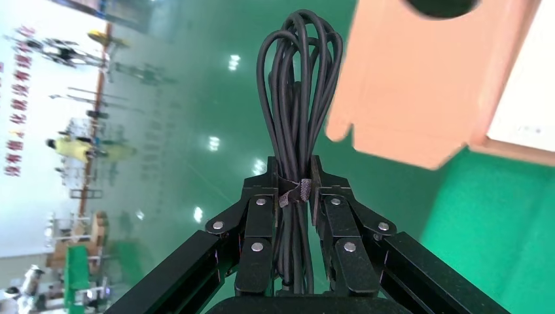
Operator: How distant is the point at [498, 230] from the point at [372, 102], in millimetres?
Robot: around 244 mm
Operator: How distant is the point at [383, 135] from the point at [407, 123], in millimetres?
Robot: around 39 mm
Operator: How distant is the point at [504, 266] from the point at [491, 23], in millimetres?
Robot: around 302 mm
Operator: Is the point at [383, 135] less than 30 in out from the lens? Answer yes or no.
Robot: yes
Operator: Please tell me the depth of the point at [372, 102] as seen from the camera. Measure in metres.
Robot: around 0.452 m
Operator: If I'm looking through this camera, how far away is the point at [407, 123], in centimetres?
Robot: around 40.8 cm
